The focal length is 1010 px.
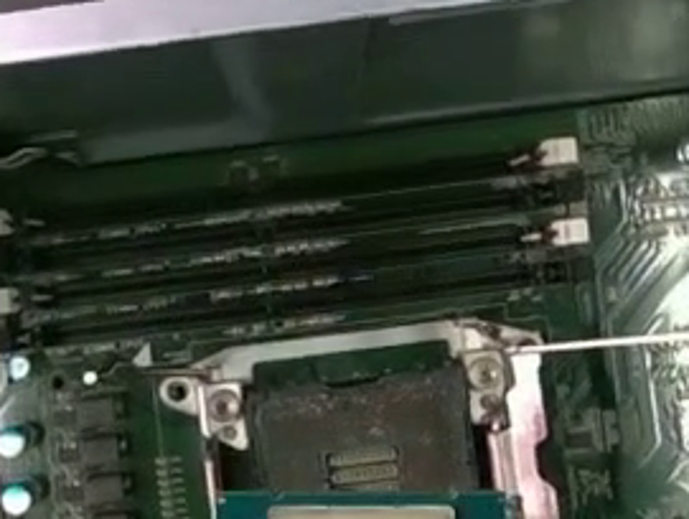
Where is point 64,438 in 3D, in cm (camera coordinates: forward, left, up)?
(27.0, 7.5, -4.8)

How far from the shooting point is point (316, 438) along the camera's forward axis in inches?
10.57

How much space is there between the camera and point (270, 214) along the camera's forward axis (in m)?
0.272

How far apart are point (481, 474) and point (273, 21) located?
0.568 feet

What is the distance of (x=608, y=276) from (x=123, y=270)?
0.429ft

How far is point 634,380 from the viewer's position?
0.900ft

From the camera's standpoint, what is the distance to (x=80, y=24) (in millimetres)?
125

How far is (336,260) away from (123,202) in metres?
0.060

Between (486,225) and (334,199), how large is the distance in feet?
0.136

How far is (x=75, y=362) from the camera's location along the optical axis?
0.271m

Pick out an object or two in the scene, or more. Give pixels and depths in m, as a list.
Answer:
- cpu cover (629, 451): 0.274 m

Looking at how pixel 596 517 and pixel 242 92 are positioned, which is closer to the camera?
pixel 242 92

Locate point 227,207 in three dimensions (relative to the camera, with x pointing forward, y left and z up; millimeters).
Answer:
(272, 32, 14)

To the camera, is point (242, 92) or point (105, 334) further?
point (105, 334)

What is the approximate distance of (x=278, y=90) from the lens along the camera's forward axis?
21.7 centimetres

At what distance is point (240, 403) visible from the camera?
0.876ft

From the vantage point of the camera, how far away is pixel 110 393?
270 mm

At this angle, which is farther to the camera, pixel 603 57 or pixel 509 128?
pixel 509 128
